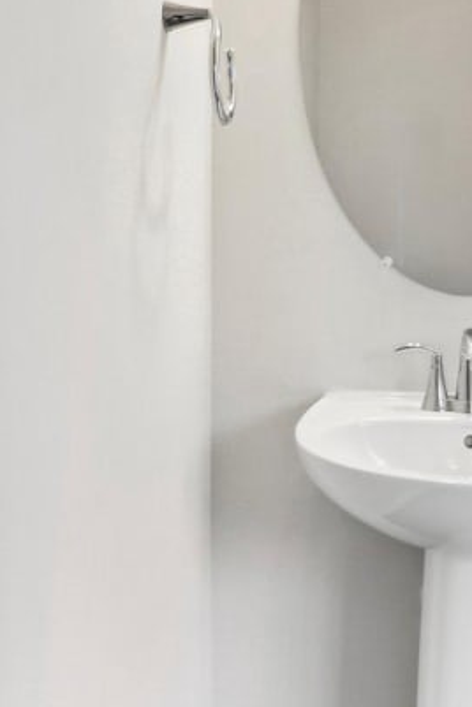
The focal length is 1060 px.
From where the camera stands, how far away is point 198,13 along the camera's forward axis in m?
1.40

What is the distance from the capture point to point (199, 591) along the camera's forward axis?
1806mm

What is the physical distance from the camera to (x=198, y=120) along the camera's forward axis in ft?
5.51

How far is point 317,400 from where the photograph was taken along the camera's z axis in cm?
185

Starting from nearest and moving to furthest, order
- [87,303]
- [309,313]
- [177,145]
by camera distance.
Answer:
[87,303]
[177,145]
[309,313]

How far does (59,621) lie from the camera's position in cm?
107

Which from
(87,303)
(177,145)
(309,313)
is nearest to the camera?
(87,303)

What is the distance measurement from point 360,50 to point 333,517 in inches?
31.5

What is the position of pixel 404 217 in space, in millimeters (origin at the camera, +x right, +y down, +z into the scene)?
(286, -231, 1790)

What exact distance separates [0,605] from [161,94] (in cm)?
74

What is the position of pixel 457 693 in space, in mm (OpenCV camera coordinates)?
(312, 468, 1575)

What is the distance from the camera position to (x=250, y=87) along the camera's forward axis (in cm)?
180

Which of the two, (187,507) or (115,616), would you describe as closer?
(115,616)

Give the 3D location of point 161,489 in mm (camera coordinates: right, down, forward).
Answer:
(-97, 176, 1496)

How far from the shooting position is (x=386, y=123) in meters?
1.78

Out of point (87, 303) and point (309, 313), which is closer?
point (87, 303)

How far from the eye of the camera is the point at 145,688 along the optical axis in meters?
1.43

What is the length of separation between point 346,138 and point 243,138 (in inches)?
7.0

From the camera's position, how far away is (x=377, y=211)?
1.80 m

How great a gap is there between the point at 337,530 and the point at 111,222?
87cm

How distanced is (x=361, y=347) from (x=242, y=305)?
22cm

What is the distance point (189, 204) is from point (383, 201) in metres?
0.36
